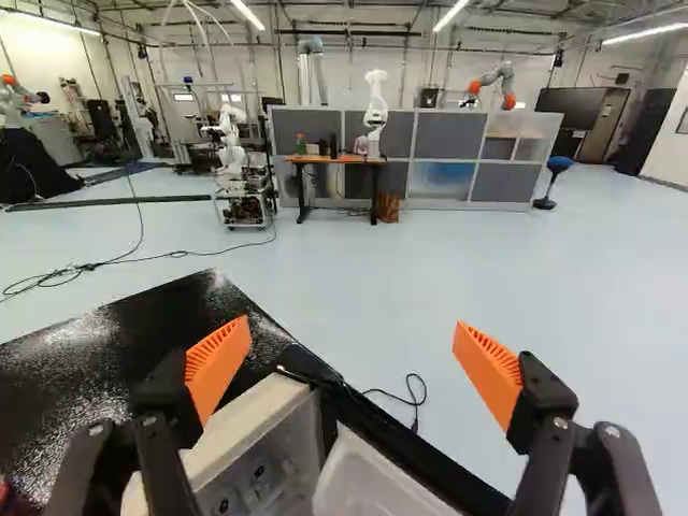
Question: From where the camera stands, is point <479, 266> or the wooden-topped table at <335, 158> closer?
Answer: It's point <479, 266>.

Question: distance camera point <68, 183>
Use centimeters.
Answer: 399.1 cm, roughly.

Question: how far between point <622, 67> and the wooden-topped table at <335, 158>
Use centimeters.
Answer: About 886.7 cm apart.

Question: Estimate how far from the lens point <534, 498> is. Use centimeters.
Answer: Roughly 7.9 cm.

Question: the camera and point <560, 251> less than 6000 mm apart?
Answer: Yes

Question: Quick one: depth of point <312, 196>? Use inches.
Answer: The camera is 137.2 in from point <312, 196>.

